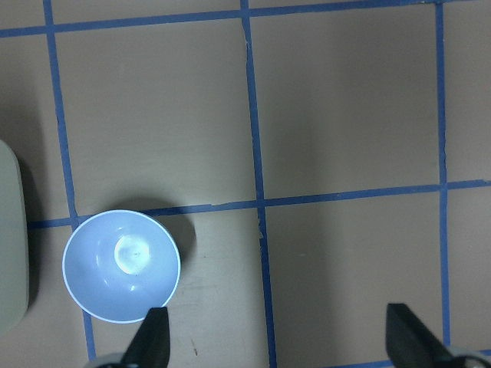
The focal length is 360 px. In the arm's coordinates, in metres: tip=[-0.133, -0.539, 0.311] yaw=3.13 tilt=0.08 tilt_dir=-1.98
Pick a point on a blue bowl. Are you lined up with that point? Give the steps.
Blue bowl: pixel (121, 262)
Spot straight below the gripper: (251, 220)
Error right in the picture ~ -0.172 m
Error up in the picture ~ -0.053 m
Picture right, in the arm's axes = (cos(yaw), sin(yaw)) = (cos(3.13), sin(3.13)) = (-1.000, 0.012)
Picture up, in the arm's axes = (-sin(yaw), cos(yaw)) = (-0.012, -1.000)
Move = error right * picture right + error up * picture up = -0.172 * (-1.000, 0.012) + (-0.053) * (-0.012, -1.000) = (0.173, 0.051) m
Goal = tip + move = (-0.133, -0.539) + (0.173, 0.051) = (0.040, -0.488) m
Distance to move = sqrt(0.173**2 + 0.051**2) = 0.180 m
Lined up (within 0.02 m)? 0.180 >= 0.02, so no
